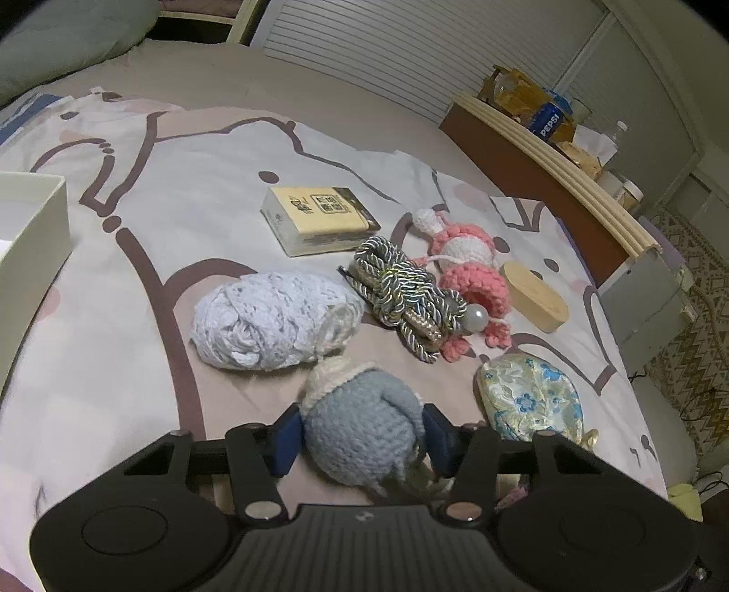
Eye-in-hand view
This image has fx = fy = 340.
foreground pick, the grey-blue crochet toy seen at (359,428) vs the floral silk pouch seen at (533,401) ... the grey-blue crochet toy
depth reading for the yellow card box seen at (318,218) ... 0.215 m
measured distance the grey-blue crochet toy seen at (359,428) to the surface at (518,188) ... 0.601 m
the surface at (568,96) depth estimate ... 0.783 m
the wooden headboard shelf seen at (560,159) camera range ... 0.459 m
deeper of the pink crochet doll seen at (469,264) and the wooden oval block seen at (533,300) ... the wooden oval block
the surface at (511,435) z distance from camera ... 0.185 m
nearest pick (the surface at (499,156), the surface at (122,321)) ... the surface at (122,321)
